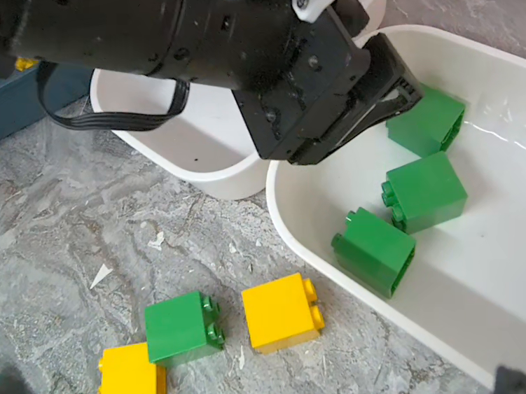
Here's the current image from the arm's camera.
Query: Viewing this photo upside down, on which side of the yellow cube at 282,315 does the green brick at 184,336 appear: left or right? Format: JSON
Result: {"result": "right"}
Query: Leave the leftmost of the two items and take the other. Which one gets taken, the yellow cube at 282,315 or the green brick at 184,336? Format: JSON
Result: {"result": "the yellow cube"}
